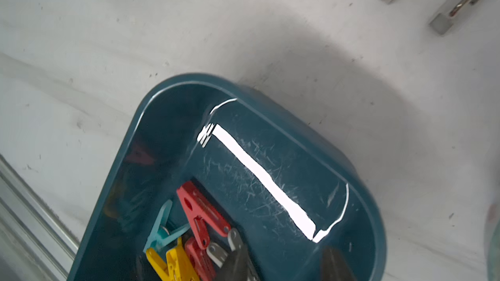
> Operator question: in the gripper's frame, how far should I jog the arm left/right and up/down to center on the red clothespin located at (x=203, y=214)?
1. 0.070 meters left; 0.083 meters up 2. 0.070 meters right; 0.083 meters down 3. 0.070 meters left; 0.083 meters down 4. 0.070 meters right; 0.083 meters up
3. 0.070 meters left; 0.083 meters down
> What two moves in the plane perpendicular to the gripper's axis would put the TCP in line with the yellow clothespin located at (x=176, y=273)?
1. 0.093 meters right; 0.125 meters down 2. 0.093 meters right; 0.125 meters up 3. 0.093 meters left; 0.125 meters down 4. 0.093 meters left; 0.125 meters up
3. 0.093 meters left; 0.125 meters down
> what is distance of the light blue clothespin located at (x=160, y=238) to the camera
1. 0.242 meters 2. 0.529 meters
1. 0.242 meters
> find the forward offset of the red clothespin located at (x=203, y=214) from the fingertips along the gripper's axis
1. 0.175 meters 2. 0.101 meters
2. 0.101 meters
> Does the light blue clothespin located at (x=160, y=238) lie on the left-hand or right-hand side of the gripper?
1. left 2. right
1. left
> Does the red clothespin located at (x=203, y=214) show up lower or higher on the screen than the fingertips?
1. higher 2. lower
1. higher
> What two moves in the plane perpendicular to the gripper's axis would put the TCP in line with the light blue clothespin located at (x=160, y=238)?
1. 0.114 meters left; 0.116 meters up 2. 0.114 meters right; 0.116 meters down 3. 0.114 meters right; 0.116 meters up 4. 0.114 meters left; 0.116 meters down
4. 0.114 meters left; 0.116 meters down
